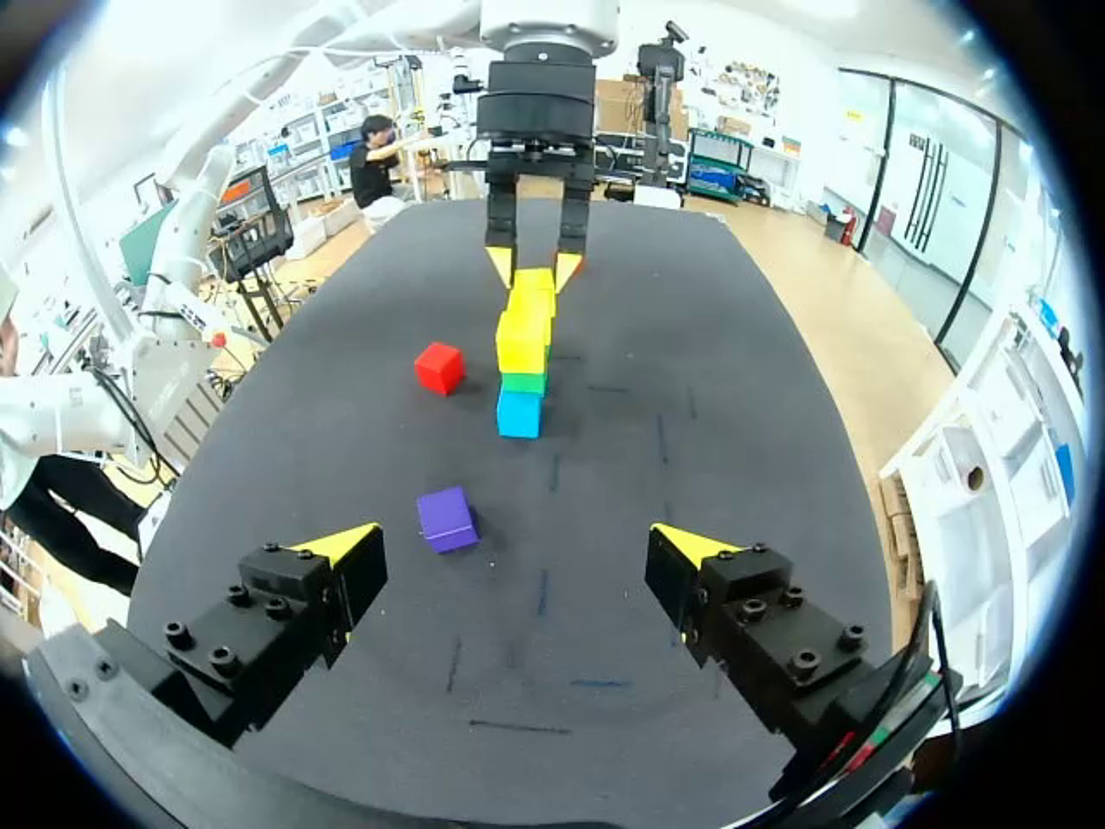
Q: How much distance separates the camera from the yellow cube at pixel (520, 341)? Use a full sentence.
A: The yellow cube at pixel (520, 341) is at a depth of 0.227 m.
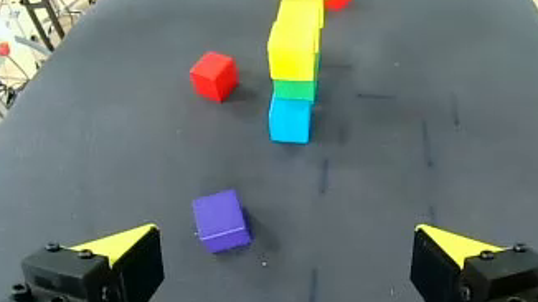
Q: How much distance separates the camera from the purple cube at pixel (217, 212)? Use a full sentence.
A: The purple cube at pixel (217, 212) is at a depth of 0.212 m.
